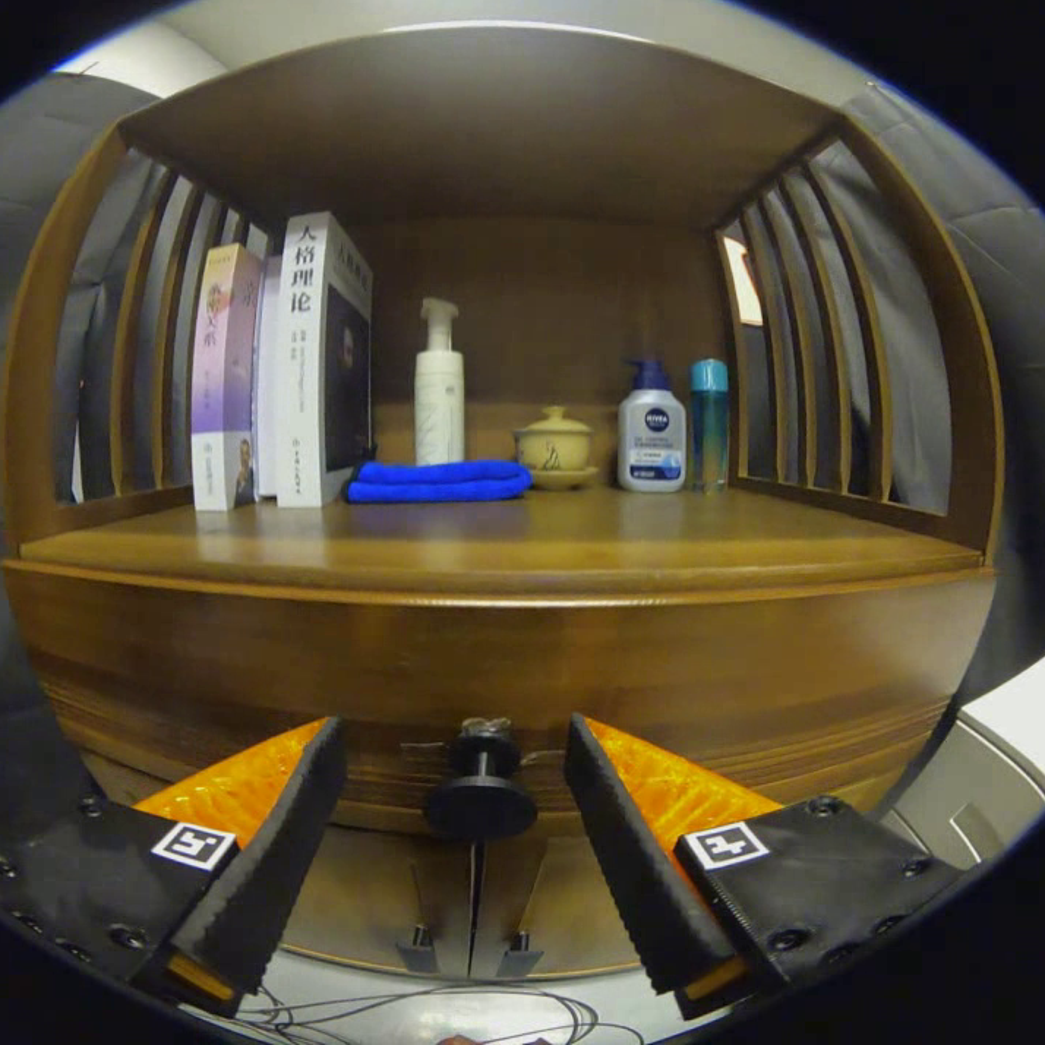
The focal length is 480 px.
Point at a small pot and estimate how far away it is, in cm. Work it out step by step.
Pixel: (553, 442)
Edges: (515, 439), (590, 439)
Size in the image = 590 − 515 = 75 px
Actual size ≈ 6.5 cm
Depth = focal length × actual size ÷ size in the image = 480 × 6.5 ÷ 75 = 41.6 cm
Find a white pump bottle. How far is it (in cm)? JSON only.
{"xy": [436, 362], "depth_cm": 38.2}
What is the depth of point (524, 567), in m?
0.18
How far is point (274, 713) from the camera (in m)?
0.18
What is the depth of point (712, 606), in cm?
15.6
